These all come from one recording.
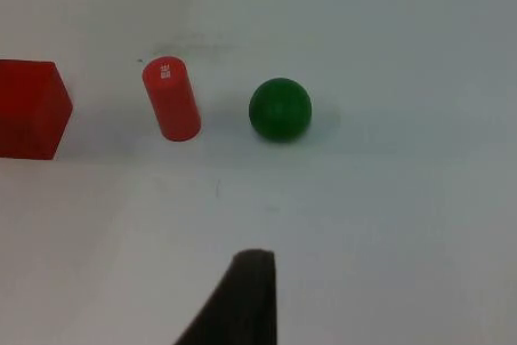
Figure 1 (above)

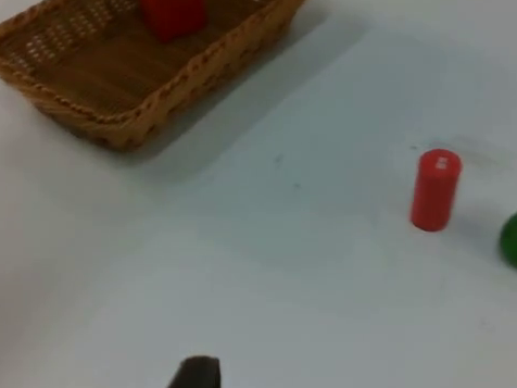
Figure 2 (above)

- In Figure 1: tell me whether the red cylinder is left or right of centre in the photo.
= left
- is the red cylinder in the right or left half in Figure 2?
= right
